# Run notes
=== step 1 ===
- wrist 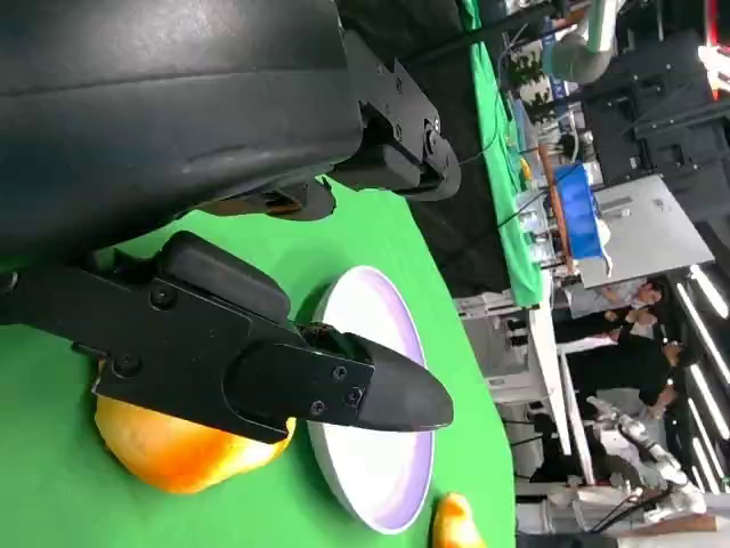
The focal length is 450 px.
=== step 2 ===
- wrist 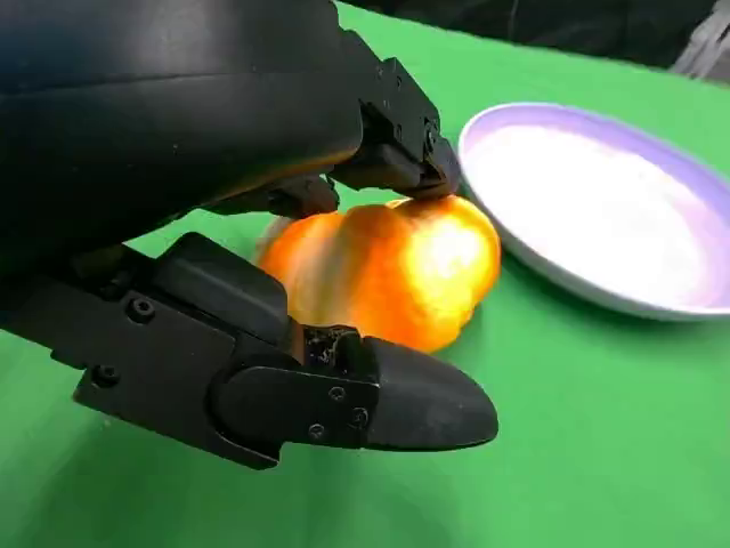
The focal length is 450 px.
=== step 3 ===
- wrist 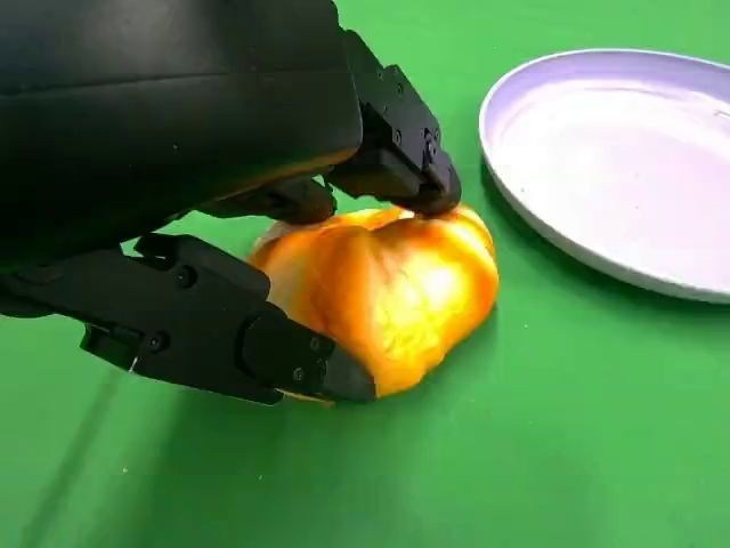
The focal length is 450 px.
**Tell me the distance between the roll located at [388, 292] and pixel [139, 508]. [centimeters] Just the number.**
10.9

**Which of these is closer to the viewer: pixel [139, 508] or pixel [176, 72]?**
pixel [176, 72]

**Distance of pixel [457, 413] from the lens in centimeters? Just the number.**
16.5

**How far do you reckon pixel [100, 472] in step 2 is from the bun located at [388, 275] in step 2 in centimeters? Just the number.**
11.0

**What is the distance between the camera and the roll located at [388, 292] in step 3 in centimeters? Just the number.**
14.0

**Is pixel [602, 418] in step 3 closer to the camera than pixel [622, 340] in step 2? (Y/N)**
Y

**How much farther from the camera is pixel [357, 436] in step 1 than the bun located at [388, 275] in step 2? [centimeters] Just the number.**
18.6

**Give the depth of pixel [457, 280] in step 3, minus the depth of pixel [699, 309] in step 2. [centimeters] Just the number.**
-5.1

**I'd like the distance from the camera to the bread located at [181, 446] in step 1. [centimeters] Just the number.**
15.6

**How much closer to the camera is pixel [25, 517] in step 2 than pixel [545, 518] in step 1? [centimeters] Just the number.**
234.5

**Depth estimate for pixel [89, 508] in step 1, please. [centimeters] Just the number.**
15.8

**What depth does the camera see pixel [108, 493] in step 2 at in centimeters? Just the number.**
13.6

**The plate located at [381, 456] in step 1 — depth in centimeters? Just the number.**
35.9

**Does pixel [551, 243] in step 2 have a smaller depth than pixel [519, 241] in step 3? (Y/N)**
N

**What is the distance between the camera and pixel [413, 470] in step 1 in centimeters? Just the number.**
38.0

